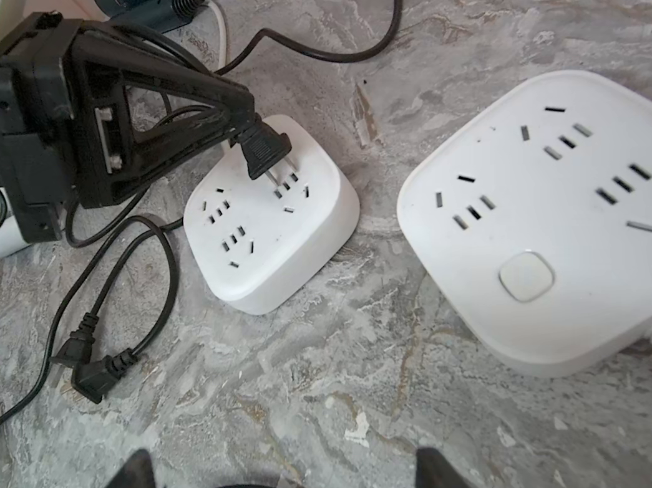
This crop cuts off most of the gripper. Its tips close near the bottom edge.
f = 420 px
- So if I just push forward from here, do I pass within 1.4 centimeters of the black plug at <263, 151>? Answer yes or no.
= No
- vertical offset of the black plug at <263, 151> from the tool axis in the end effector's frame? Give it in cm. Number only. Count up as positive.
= 2.5
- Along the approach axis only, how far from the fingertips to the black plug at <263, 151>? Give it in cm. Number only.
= 15.6
